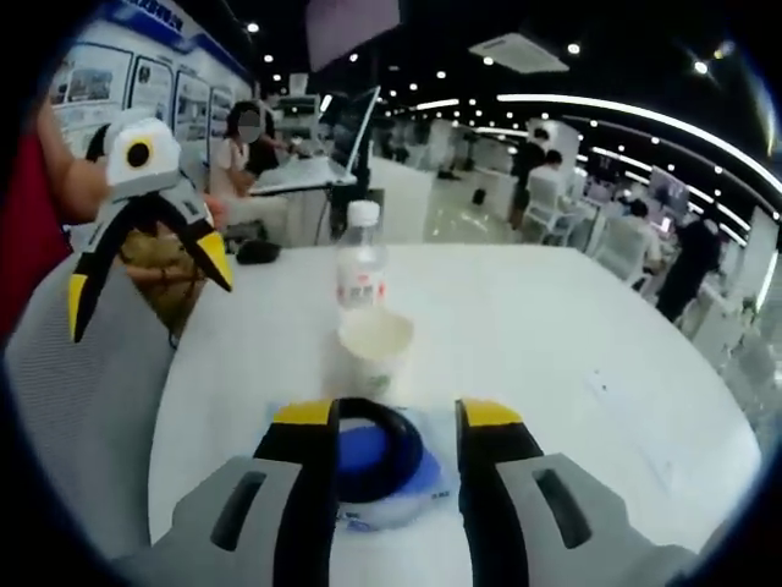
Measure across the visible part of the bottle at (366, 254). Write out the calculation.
Real size ≈ 5.4 cm
Opposite edges: (337, 254), (386, 254)
Apparent size = 386 − 337 = 49 px
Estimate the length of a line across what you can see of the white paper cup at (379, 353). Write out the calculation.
Real size ≈ 6.1 cm
Opposite edges: (340, 342), (405, 361)
Apparent size = √((405 − 340)² + (361 − 342)²) = 68 px
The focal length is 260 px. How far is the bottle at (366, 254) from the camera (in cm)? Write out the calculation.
Depth = focal length × real size / apparent size = 260 × 5.4 / 49 = 28.7 cm
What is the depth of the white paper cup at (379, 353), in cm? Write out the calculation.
Depth = focal length × real size / apparent size = 260 × 6.1 / 68 = 23.3 cm
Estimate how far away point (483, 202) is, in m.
4.383
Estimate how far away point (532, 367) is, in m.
0.323
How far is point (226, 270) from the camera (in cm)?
15.6
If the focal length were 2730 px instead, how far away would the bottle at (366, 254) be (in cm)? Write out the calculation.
Depth = focal length × real size / apparent size = 2730 × 5.4 / 49 = 300.9 cm
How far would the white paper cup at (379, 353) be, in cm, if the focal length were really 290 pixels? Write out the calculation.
Depth = focal length × real size / apparent size = 290 × 6.1 / 68 = 26.0 cm
